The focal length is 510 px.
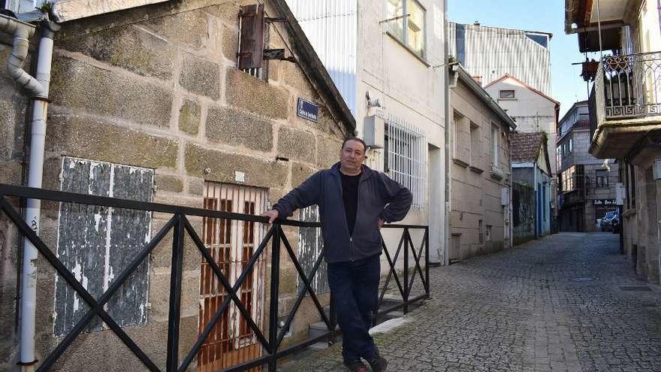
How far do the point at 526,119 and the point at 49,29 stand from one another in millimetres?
30397

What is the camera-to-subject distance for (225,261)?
4.78 m

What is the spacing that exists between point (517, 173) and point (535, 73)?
11.2 meters

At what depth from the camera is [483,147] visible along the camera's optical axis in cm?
1520

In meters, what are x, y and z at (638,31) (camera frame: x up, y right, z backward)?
(3.20, 6.40, -10.62)

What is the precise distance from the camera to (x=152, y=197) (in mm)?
4090

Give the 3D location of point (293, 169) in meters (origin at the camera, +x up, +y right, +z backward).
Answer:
(0.19, -0.42, -5.71)

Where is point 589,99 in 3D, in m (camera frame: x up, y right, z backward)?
(2.10, 6.30, -12.41)

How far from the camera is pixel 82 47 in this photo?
3.51 meters

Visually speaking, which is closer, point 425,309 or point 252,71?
point 252,71

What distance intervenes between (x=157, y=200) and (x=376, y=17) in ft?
20.4

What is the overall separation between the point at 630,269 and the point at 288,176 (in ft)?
31.0

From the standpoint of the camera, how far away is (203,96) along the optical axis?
4.50m

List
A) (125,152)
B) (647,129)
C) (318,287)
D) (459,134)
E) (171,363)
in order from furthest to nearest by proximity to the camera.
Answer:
(459,134) > (647,129) > (318,287) > (125,152) > (171,363)

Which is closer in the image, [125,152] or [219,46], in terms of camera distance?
[125,152]

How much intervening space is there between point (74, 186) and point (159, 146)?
777 mm

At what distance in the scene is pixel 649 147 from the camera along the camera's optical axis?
9.02 metres

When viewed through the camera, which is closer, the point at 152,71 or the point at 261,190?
the point at 152,71

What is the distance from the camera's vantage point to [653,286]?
28.9ft

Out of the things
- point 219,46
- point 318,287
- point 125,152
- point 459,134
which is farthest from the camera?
point 459,134

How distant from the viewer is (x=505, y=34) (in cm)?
3088

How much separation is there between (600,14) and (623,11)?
0.53 m

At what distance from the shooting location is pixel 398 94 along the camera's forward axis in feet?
32.4
